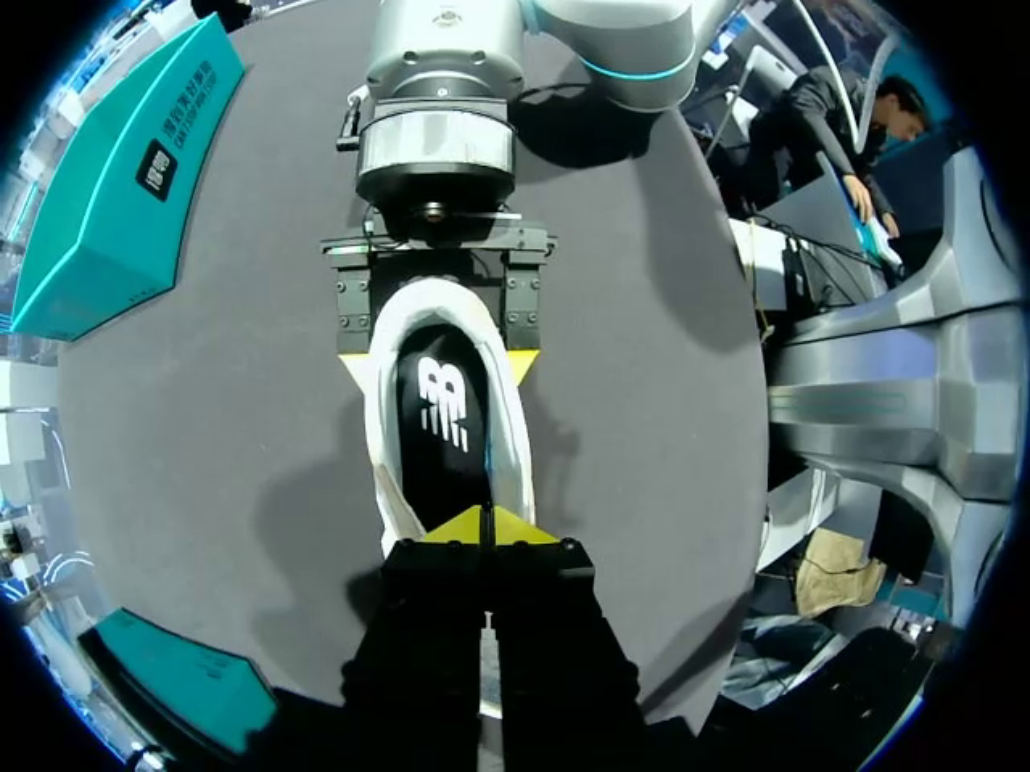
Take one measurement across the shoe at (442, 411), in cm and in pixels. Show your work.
Actual size ≈ 7.8 cm
Edges: (366, 422), (520, 400)
Size in pixels = sqrt((520 - 366)^2 + (422 - 400)^2) = 156 px
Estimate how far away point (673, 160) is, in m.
0.296
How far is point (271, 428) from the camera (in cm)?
22.6
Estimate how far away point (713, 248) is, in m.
0.297
